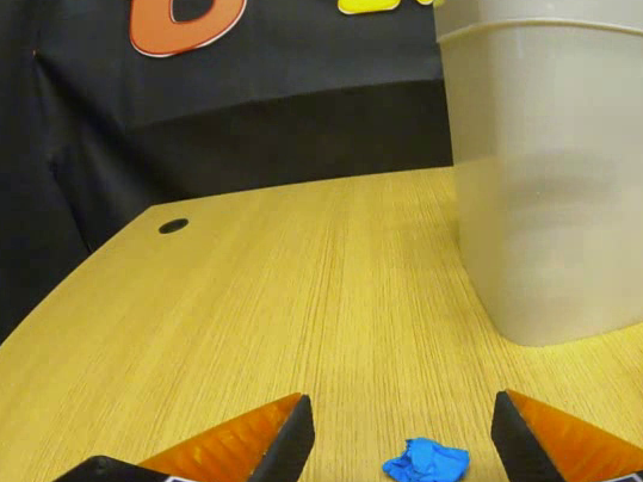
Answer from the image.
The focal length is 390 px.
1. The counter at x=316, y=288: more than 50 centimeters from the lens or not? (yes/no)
no
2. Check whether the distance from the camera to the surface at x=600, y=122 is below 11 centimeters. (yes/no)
no
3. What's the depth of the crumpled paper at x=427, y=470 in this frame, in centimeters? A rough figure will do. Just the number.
15
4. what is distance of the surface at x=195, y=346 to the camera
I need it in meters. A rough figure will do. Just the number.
0.30
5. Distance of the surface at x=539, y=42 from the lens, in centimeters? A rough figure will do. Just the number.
13
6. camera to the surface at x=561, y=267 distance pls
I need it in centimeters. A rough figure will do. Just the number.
19
